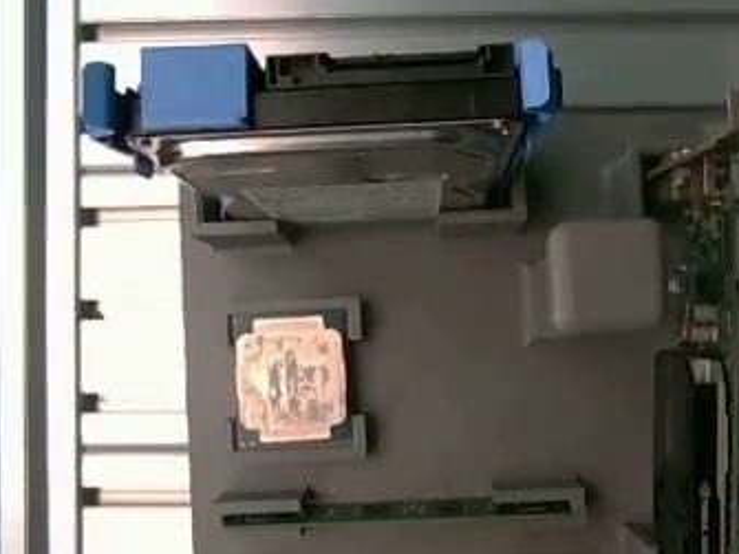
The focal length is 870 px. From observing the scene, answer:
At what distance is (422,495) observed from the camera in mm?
352

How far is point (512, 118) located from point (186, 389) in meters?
0.20

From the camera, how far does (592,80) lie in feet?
1.20

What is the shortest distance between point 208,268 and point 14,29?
0.446 ft

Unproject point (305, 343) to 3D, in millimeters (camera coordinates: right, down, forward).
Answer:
(-25, 27, 347)

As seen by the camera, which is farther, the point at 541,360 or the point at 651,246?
the point at 541,360

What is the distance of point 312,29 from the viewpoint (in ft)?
1.24

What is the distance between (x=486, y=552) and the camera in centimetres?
34.8

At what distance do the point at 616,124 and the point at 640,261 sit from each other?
0.526 ft

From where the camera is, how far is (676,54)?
365mm

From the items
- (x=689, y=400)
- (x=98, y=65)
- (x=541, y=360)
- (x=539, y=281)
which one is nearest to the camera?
(x=98, y=65)

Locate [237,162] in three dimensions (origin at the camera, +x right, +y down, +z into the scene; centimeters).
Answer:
(-3.4, -3.0, 23.2)

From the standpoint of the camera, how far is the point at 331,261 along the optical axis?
36.1cm

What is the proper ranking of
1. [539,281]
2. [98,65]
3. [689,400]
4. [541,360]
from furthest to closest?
[541,360], [539,281], [689,400], [98,65]

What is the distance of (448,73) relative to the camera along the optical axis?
0.21m

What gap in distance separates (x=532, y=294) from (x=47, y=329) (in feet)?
0.68

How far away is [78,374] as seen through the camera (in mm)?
376

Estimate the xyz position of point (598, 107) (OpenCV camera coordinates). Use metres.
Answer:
(0.097, -0.071, 0.366)

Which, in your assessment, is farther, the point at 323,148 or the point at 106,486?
the point at 106,486

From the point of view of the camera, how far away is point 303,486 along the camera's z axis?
1.159 ft

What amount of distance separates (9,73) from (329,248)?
0.524ft

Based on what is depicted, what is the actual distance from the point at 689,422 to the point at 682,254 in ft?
0.24

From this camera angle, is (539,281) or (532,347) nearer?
(539,281)
